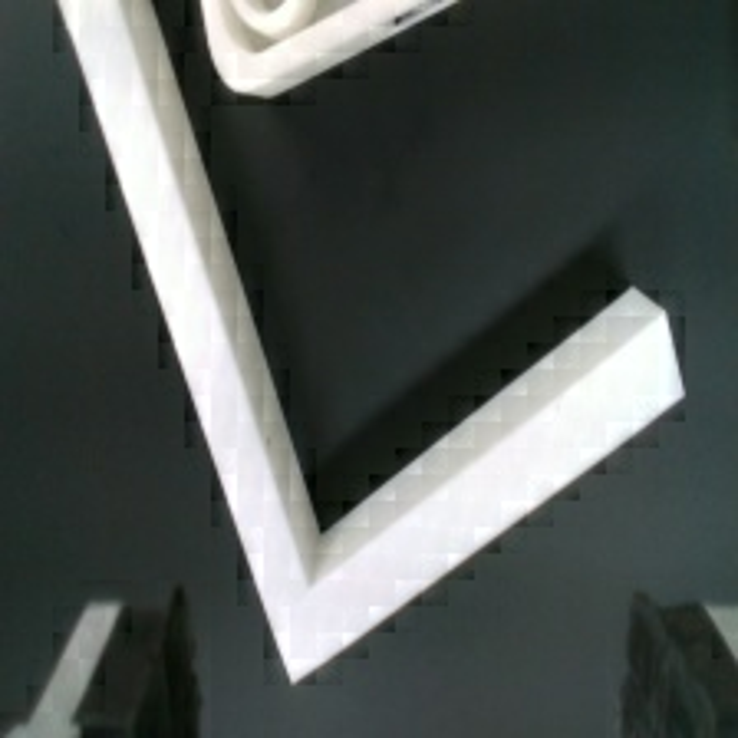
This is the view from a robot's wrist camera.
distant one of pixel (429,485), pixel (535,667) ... Pixel (535,667)
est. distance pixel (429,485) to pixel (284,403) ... 7.1 cm
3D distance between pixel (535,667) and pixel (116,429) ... 20.8 cm
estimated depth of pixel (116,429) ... 24.4 cm
